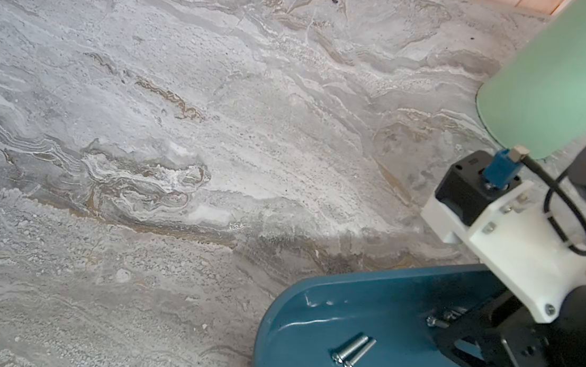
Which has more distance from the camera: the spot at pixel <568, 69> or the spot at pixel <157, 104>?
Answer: The spot at pixel <568, 69>
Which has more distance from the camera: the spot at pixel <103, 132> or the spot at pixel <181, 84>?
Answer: The spot at pixel <181, 84>
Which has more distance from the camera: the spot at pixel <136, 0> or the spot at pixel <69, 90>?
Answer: The spot at pixel <136, 0>
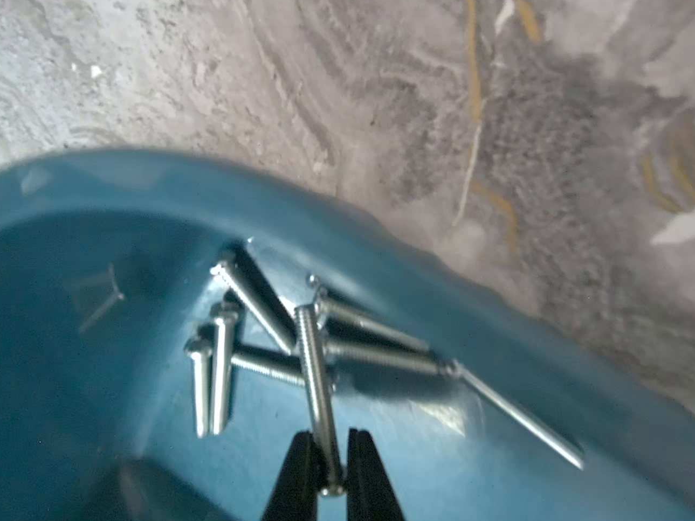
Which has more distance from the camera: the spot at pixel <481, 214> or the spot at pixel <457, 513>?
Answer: The spot at pixel <457, 513>
